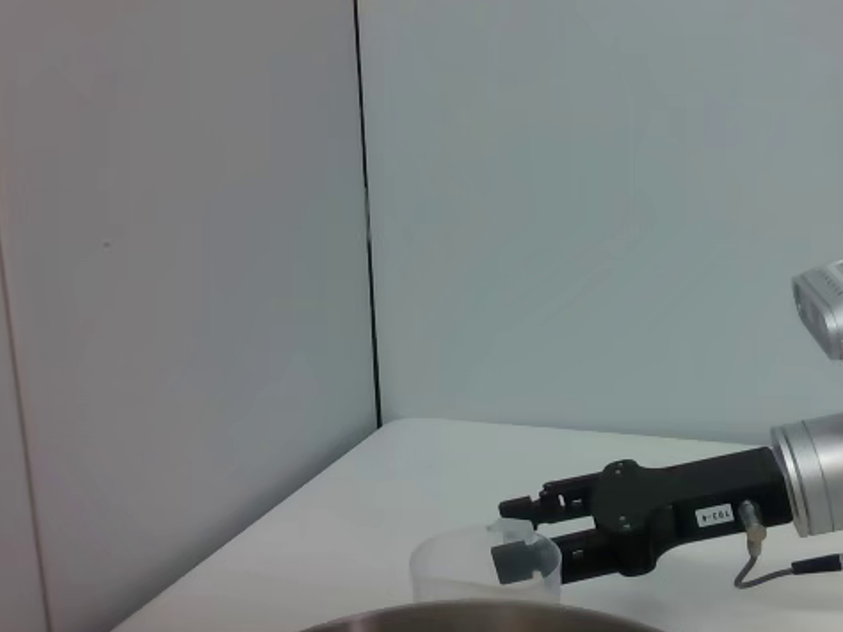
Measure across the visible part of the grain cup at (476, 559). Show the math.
True size ≈ 7.1 cm
Endpoints: (411, 559), (561, 561)
Size in the image = √((561 - 411)² + (561 - 559)²) = 150 px
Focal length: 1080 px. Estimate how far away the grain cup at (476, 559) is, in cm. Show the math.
Depth = focal length · true size / size in the image = 1080 · 7.1 / 150 = 51.1 cm
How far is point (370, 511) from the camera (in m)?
0.756
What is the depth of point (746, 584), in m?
0.631
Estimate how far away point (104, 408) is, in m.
0.603
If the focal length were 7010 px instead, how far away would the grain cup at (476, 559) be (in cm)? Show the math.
Depth = focal length · true size / size in the image = 7010 · 7.1 / 150 = 331.8 cm
